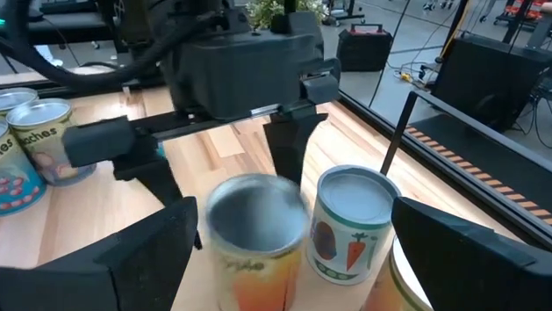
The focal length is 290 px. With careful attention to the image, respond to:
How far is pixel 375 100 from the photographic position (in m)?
2.54

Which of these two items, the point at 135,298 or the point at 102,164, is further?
the point at 102,164

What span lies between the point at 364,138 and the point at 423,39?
401.0 centimetres

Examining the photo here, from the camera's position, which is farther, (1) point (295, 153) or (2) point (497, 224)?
(2) point (497, 224)

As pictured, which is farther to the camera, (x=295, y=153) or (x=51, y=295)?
(x=295, y=153)

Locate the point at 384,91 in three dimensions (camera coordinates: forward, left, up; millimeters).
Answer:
(2713, -1032, 603)

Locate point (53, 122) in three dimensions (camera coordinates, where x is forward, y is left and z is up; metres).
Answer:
(0.343, 0.273, 0.040)

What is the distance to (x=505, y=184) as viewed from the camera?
171.0cm

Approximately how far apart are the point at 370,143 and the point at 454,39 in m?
2.22

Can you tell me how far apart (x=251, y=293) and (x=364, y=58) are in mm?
3109

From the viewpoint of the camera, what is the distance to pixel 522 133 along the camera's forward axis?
2172 mm

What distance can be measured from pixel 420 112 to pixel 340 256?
2505 mm

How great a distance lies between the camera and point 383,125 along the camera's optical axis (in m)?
0.53

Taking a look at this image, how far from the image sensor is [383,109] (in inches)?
95.30

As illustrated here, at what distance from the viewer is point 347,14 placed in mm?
4585

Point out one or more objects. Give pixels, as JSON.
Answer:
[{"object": "newest", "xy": [255, 226]}]

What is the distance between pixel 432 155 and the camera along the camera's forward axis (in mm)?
459

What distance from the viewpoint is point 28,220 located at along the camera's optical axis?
0.34 meters
